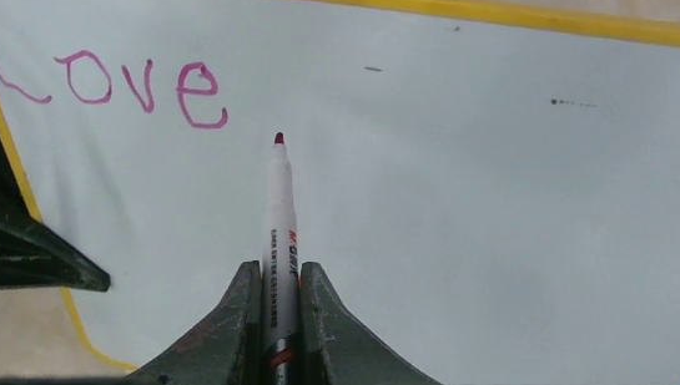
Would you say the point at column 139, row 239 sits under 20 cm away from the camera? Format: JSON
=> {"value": false}
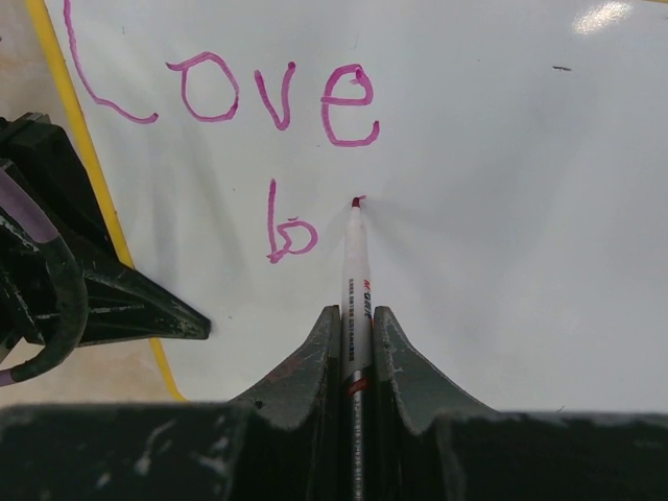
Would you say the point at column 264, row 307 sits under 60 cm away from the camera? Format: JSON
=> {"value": true}
